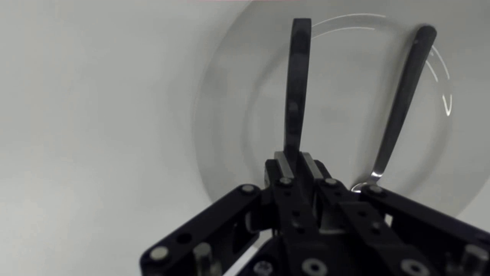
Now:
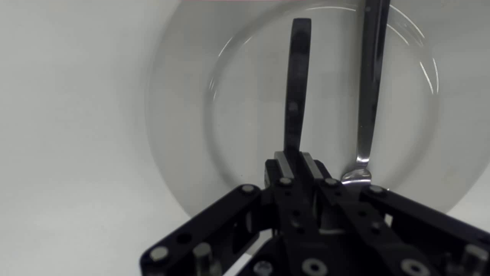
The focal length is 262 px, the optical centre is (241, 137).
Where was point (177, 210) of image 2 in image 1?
[187, 192]
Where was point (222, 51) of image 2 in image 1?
[280, 46]
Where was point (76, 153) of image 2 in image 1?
[98, 111]
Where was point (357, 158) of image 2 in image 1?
[372, 172]
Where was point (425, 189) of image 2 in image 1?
hidden
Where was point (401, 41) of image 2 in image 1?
[432, 77]
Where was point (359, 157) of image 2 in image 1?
[374, 171]
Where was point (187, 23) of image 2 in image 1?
[258, 10]
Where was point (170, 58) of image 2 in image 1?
[232, 38]
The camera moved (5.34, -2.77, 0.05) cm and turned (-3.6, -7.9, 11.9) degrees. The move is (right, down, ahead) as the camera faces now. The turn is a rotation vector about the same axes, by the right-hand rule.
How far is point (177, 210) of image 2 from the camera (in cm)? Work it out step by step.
Same point in image 1: (187, 192)
Lens distortion: small
Without the rotation = (187, 192) rotated by (3.6, 7.9, -11.9) degrees = (234, 180)
Shift in x = 234 - 177 = 57 px
Pixels from centre = 234 - 241 = -7 px
Depth = (focal length * move right - pixels from centre * move ahead) / shift = (262 * 5.34 - (-7) * 0.05) / 57 = (1399.08 - (-0.35)) / 57 = 1399.43 / 57 = 24.6 cm
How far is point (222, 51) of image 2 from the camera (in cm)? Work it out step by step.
Same point in image 1: (280, 46)
Lens distortion: small
Without the rotation = (280, 46) rotated by (3.6, 7.9, -11.9) degrees = (296, 14)
Shift in x = 296 - 222 = 74 px
Pixels from centre = 296 - 241 = 55 px
Depth = (focal length * move right - pixels from centre * move ahead) / shift = (262 * 5.34 - 55 * 0.05) / 74 = (1399.08 - 2.75) / 74 = 1396.33 / 74 = 18.9 cm
